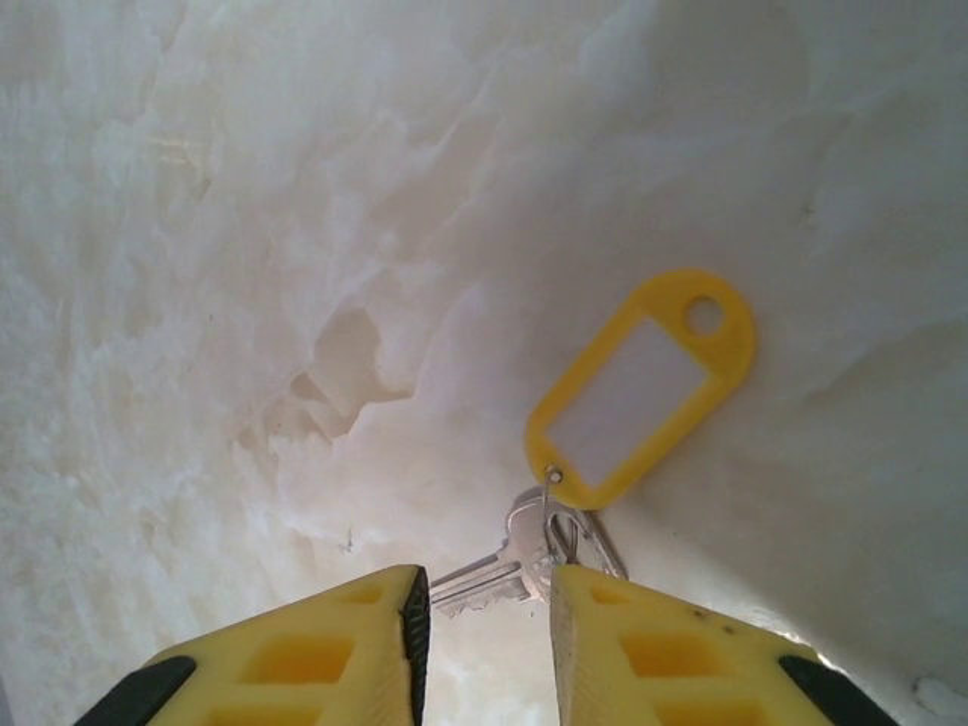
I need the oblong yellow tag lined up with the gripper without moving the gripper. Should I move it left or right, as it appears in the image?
left

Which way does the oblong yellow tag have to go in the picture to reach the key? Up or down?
down

